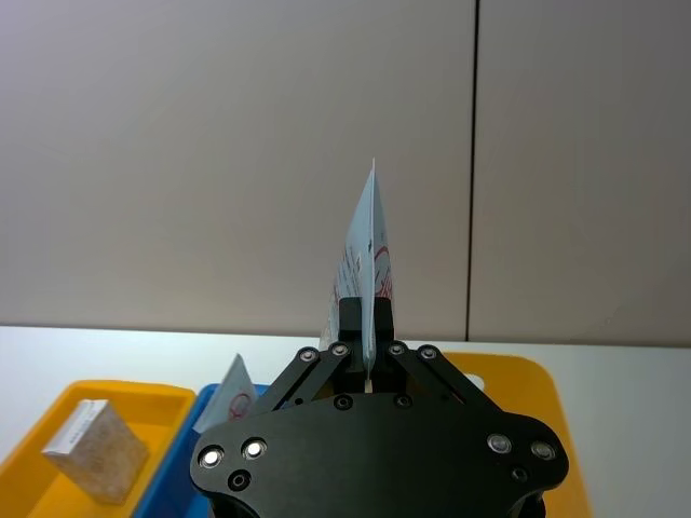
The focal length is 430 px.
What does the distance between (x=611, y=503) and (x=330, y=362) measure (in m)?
0.41

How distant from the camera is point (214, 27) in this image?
1.340ft

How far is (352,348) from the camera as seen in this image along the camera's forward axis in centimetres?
15.6

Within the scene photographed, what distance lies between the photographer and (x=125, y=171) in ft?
1.69

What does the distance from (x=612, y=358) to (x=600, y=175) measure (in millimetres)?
250

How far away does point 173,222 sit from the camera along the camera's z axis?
1.808 feet

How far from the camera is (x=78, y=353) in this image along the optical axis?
672 mm

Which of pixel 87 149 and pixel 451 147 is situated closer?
pixel 451 147

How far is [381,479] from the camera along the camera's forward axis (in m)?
0.10

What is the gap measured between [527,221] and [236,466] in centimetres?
44.5

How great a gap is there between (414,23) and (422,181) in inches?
6.18

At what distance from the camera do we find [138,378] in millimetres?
621

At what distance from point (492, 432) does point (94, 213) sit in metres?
0.59

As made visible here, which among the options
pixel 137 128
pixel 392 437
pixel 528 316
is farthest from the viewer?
pixel 528 316

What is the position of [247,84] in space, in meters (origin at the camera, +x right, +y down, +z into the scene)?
(-0.103, -0.178, 0.436)

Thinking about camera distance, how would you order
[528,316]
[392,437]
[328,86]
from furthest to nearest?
[528,316], [328,86], [392,437]

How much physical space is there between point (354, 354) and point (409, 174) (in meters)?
0.34

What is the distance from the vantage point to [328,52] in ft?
1.33

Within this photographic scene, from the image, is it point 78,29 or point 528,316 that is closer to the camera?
point 78,29

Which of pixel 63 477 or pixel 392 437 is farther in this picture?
pixel 63 477

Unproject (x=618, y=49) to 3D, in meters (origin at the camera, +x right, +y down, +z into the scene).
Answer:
(0.236, -0.182, 0.366)

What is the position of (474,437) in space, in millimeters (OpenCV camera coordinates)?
(33, 46, 108)

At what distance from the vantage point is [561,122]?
1.335 ft
